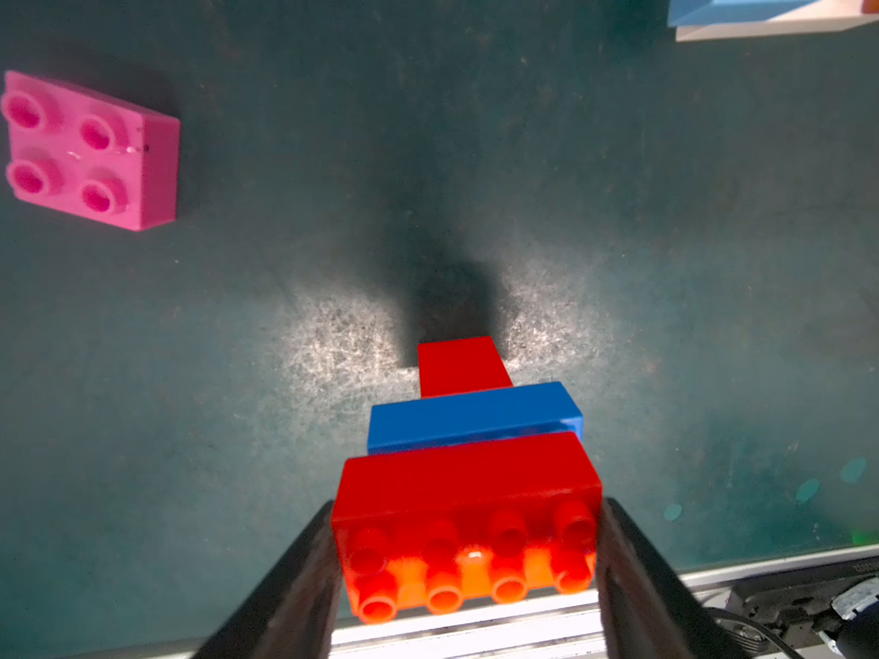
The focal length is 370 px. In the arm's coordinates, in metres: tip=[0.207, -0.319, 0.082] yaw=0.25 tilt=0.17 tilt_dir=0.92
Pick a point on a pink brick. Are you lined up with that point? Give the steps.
Pink brick: pixel (94, 147)
Going straight down, the gripper lands at: (466, 530)
Error right in the picture: about -0.097 m
Error up in the picture: about 0.087 m
Picture right, in the arm's axes = (cos(yaw), sin(yaw)) = (cos(0.25), sin(0.25)) = (0.969, 0.247)
Picture up, in the arm's axes = (-sin(yaw), cos(yaw)) = (-0.247, 0.969)
Move = error right * picture right + error up * picture up = -0.097 * (0.969, 0.247) + 0.087 * (-0.247, 0.969) = (-0.115, 0.060) m
Goal = tip + move = (0.207, -0.319) + (-0.115, 0.060) = (0.092, -0.259) m
Length of the move = sqrt((-0.115)^2 + 0.060^2) = 0.130 m
Lined up (within 0.02 m)? 0.130 >= 0.02, so no
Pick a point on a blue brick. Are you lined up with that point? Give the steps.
Blue brick: pixel (508, 413)
Going straight down, the gripper lands at: (466, 530)
Error right in the picture: about 0.014 m
Error up in the picture: about 0.022 m
Picture right, in the arm's axes = (cos(yaw), sin(yaw)) = (cos(0.25), sin(0.25)) = (0.969, 0.247)
Picture up, in the arm's axes = (-sin(yaw), cos(yaw)) = (-0.247, 0.969)
Move = error right * picture right + error up * picture up = 0.014 * (0.969, 0.247) + 0.022 * (-0.247, 0.969) = (0.008, 0.025) m
Goal = tip + move = (0.207, -0.319) + (0.008, 0.025) = (0.215, -0.294) m
Length of the move = sqrt(0.008^2 + 0.025^2) = 0.026 m
Lined up (within 0.02 m)? 0.026 >= 0.02, so no
